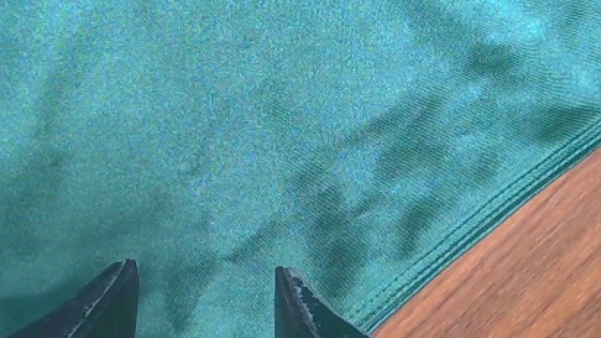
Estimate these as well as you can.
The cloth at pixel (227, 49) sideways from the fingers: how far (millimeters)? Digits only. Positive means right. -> 6
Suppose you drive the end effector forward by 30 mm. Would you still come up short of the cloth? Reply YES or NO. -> YES
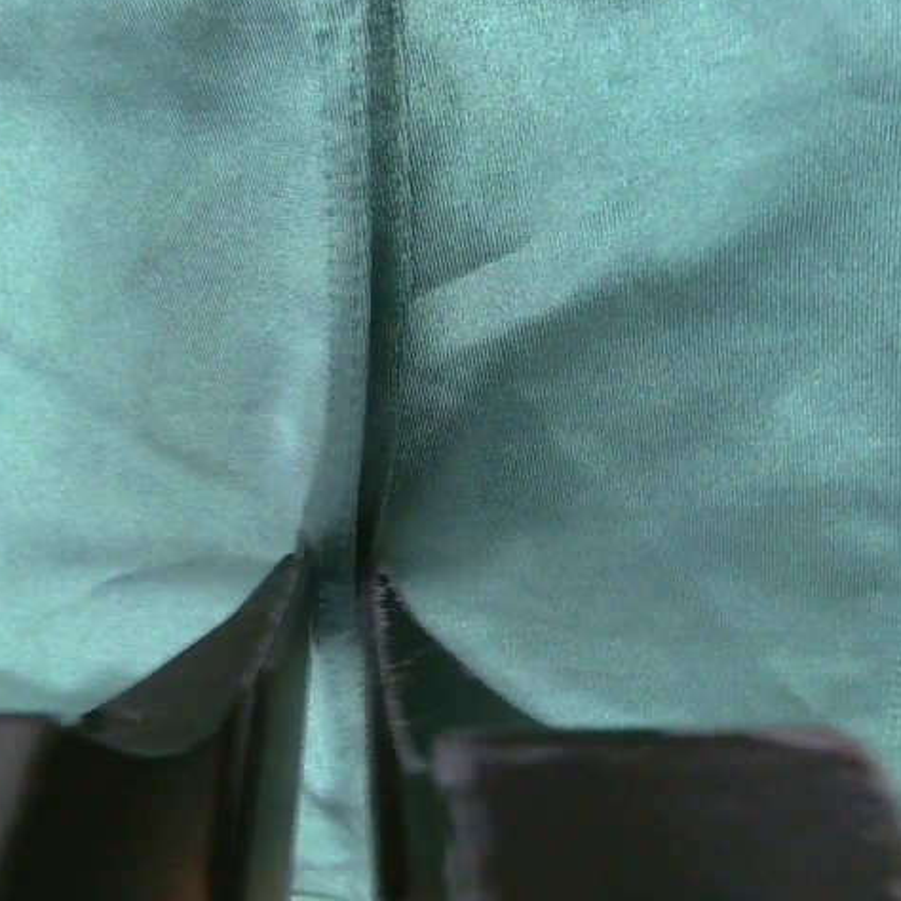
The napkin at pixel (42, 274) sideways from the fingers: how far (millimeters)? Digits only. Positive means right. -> -52
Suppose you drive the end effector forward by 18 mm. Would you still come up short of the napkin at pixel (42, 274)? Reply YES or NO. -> YES
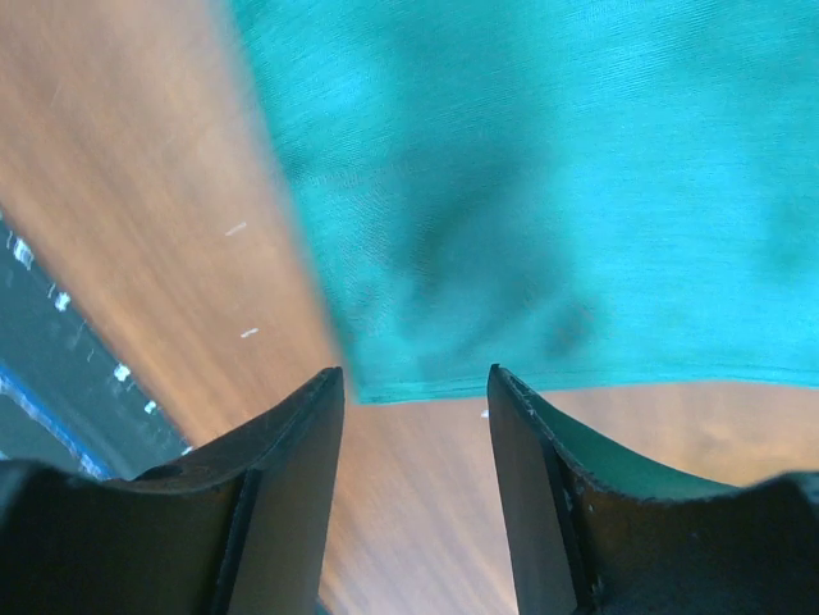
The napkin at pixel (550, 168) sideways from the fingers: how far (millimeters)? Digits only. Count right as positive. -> 43
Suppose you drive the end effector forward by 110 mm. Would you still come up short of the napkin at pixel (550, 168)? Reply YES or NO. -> NO
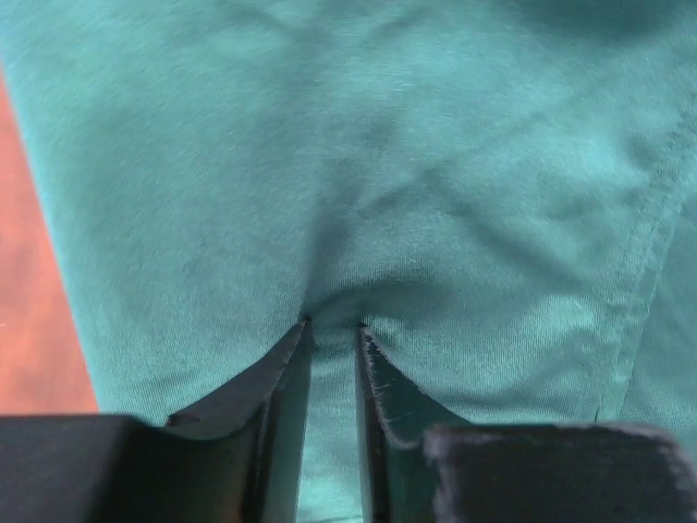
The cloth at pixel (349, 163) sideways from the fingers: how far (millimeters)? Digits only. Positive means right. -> 6
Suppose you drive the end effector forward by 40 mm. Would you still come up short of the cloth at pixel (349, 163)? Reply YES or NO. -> NO
